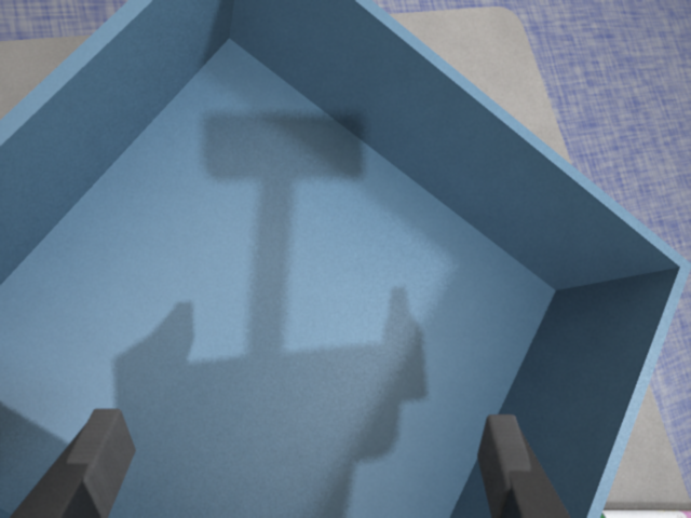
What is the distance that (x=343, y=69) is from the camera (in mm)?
207

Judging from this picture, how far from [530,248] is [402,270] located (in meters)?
0.06

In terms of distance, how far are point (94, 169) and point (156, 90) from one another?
4.0 cm

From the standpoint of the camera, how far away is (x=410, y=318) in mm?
233

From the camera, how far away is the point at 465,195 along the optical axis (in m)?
0.23

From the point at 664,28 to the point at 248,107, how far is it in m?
0.29

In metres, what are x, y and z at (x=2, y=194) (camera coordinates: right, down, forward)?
(-0.101, -0.019, 0.147)

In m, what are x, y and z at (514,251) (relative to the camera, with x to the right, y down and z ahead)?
(0.086, -0.004, 0.252)

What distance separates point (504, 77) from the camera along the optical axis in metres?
0.28

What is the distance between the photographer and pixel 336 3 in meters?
0.18

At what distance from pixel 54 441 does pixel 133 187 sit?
0.10 meters

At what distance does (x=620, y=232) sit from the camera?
19.8 cm

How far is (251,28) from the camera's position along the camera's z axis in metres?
0.22

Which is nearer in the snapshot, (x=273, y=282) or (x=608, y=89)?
(x=273, y=282)

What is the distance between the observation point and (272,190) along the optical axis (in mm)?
225

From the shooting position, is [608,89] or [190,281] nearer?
[190,281]

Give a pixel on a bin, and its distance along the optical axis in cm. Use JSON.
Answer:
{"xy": [309, 272], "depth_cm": 22.2}
